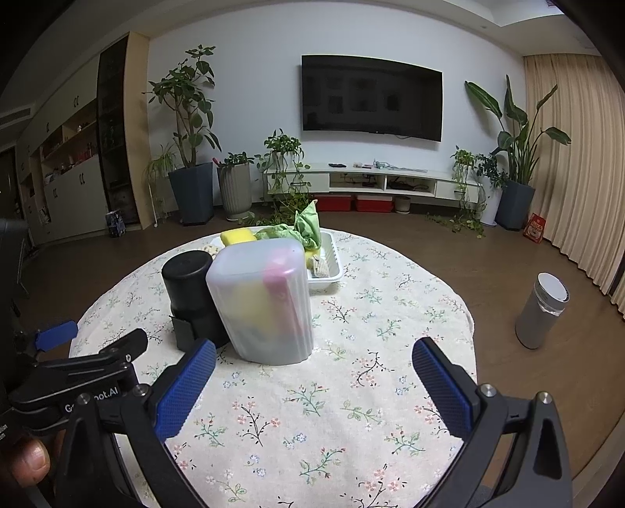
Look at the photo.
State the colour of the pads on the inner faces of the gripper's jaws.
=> Blue
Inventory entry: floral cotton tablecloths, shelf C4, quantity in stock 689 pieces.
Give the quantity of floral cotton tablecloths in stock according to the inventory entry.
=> 689 pieces
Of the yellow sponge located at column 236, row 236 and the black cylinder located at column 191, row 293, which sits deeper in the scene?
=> the yellow sponge
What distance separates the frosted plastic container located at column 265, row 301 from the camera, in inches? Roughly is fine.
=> ~9in
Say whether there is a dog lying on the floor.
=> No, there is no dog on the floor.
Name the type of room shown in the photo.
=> A living room
